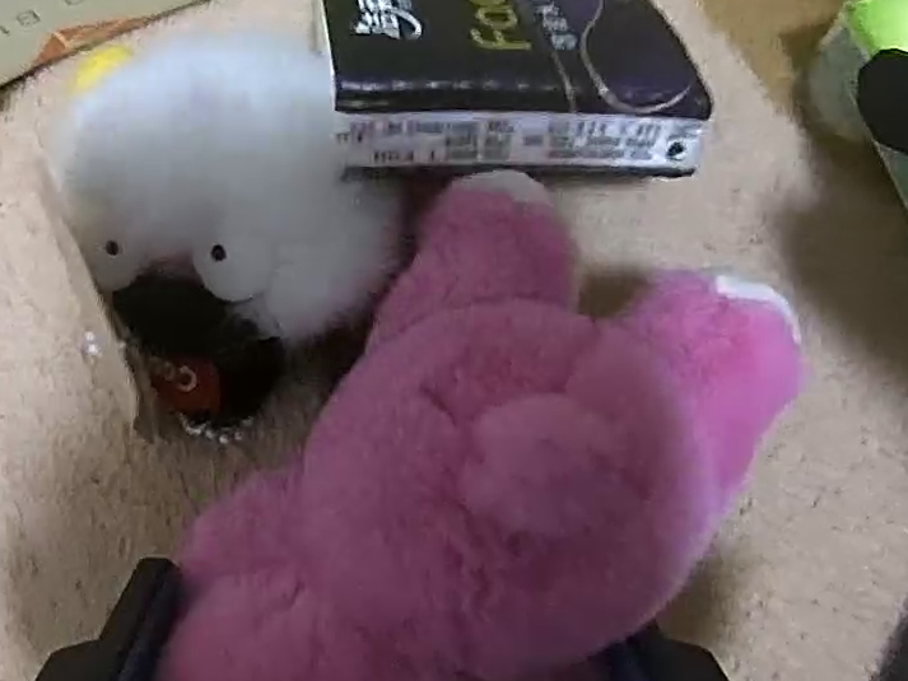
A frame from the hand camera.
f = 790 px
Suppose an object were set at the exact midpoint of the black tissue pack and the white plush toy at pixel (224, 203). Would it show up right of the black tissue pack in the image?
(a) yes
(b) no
b
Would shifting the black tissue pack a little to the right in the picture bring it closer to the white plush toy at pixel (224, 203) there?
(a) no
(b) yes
a
